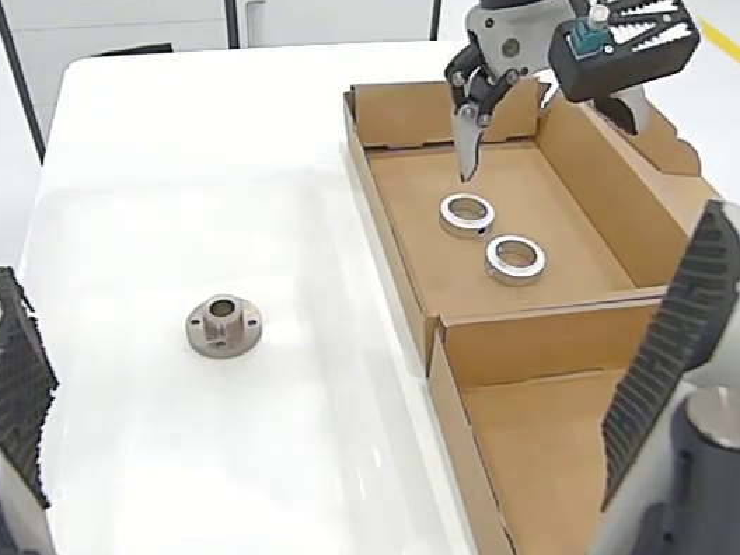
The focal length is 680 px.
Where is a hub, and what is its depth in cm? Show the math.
Pixel: (226, 325)
Edges: (185, 327), (262, 327)
Span in the image = 262 - 185 = 77 px
Real span ≈ 5.6 cm
Distance from the camera = focal length * real span / span in the image = 680 * 5.6 / 77 = 49.5 cm
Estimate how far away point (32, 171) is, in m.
1.720
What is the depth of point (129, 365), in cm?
48.2
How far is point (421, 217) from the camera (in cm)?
62.6
